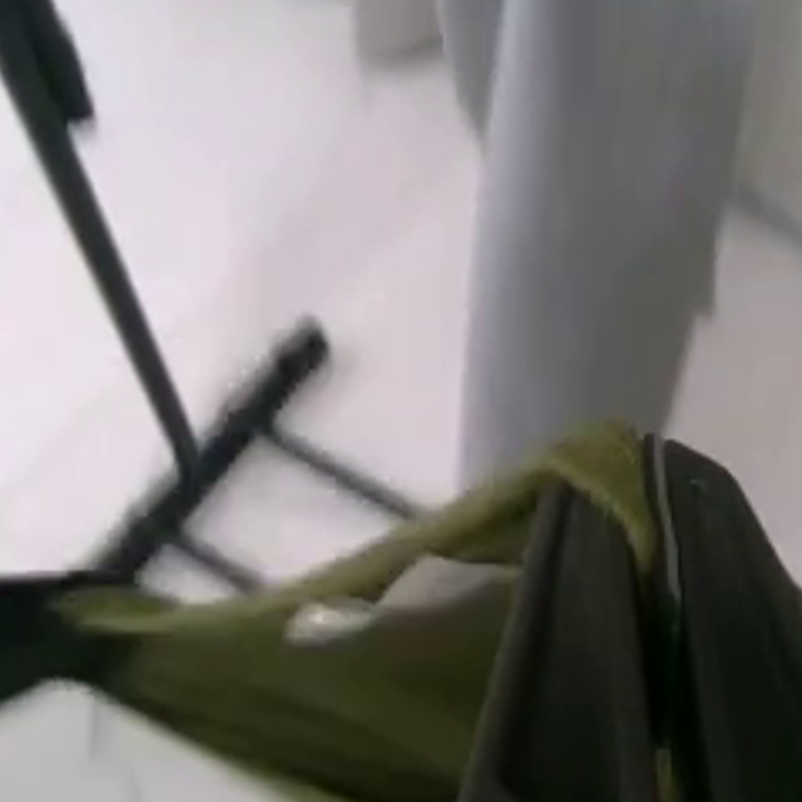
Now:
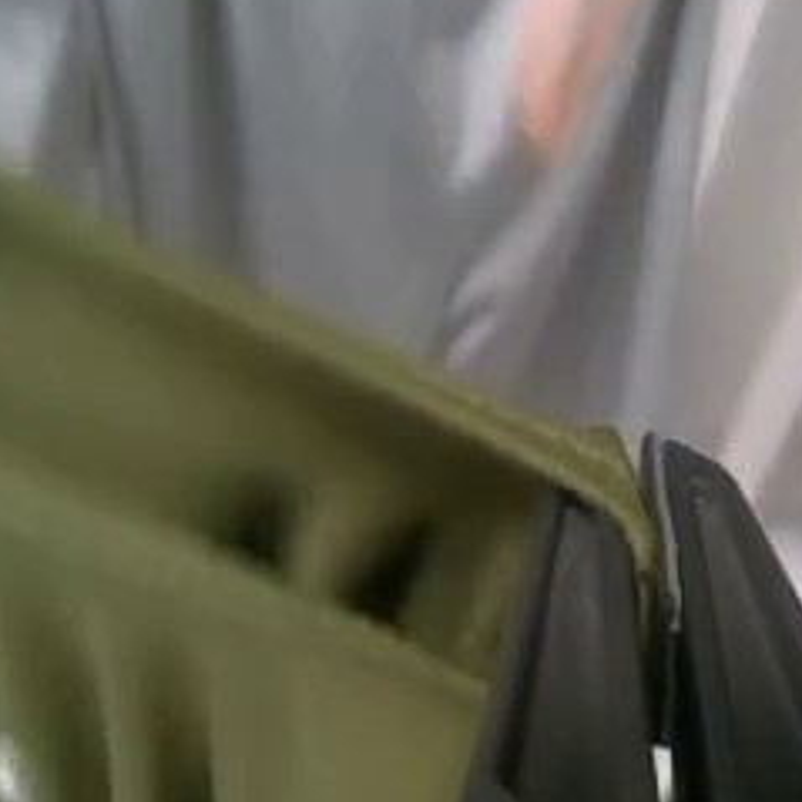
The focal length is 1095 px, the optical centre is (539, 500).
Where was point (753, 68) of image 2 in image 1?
out of view
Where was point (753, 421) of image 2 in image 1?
out of view
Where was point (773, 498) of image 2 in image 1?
out of view
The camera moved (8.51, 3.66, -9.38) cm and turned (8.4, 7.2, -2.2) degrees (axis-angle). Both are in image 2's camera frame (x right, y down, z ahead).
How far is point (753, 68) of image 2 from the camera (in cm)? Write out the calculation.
In image 1: out of view, so can't triangulate
Depth by eye ≈ 104.0 cm
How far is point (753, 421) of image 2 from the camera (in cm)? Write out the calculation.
In image 1: out of view, so can't triangulate
Depth by eye ≈ 128.0 cm
